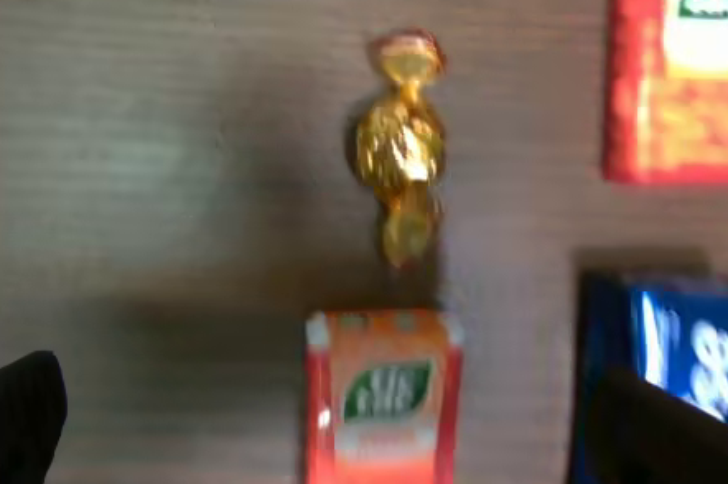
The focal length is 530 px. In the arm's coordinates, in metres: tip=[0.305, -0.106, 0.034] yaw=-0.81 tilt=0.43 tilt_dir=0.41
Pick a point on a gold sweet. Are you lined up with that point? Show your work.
Gold sweet: at (399, 144)
Spot straight below the gripper: (288, 319)
Gap right in the image ≈ 0.024 m
Gap up in the image ≈ 0.046 m
Image right, in the arm's axes = (cos(yaw), sin(yaw)) = (cos(-0.81), sin(-0.81)) = (0.689, -0.724)
Image up, in the arm's axes = (-sin(yaw), cos(yaw)) = (0.724, 0.689)
Move = gap right × image right + gap up × image up = 0.024 × (0.689, -0.724) + 0.046 × (0.724, 0.689) = (0.050, 0.014) m
New position = tip + move = (0.305, -0.106) + (0.050, 0.014) = (0.355, -0.092) m
Length of the move = √(0.050² + 0.014²) = 0.052 m
Lined up (within 0.02 m)? 0.052 ≥ 0.02, so no
